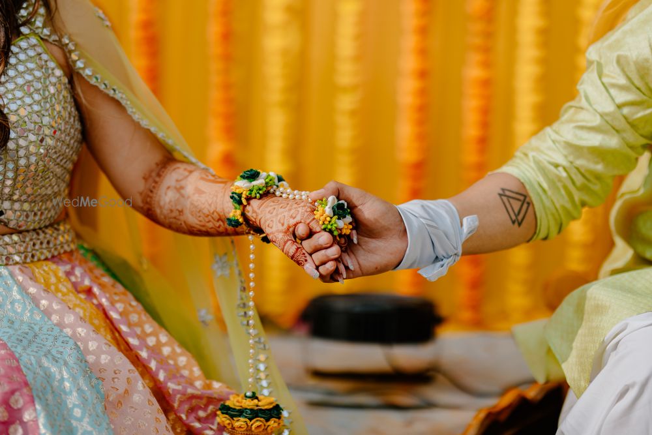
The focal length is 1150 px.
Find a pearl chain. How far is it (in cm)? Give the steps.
Location: (253, 284)
Edge pixels: (249, 389), (286, 184)
Span in pixels = √((286 - 249)² + (389 - 184)²) = 208 px
Actual span ≈ 21.5 cm
Depth = focal length · actual span / span in pixels = 1150 · 21.5 / 208 = 118.9 cm
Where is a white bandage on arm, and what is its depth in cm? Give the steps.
Location: (433, 236)
Edge pixels: (426, 278), (441, 199)
Span in pixels = √((441 - 426)² + (278 - 199)²) = 80 px
Actual span ≈ 8.5 cm
Depth = focal length · actual span / span in pixels = 1150 · 8.5 / 80 = 122.2 cm
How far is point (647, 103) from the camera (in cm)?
124.3
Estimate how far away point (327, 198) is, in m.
1.15
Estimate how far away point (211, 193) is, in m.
1.24
